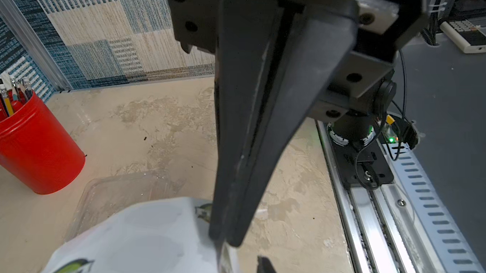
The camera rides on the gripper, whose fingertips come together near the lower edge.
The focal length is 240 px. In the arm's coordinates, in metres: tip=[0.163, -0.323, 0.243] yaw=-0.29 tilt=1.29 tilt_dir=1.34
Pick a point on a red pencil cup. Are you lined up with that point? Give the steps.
Red pencil cup: at (28, 143)
Going straight down, the gripper lands at: (228, 270)
Error right in the image ≈ -0.348 m
Error up in the image ≈ 0.239 m
Image right, in the arm's axes = (cos(yaw), sin(yaw)) = (cos(-0.29), sin(-0.29)) = (0.958, -0.286)
Image up, in the arm's axes = (-sin(yaw), cos(yaw)) = (0.286, 0.958)
Move = error right × image right + error up × image up = -0.348 × (0.958, -0.286) + 0.239 × (0.286, 0.958) = (-0.265, 0.328) m
Target = tip + move = (0.163, -0.323) + (-0.265, 0.328) = (-0.102, 0.005) m
Distance to move = √((-0.265)² + 0.328²) = 0.422 m
Lined up (within 0.02 m)? 0.422 ≥ 0.02, so no
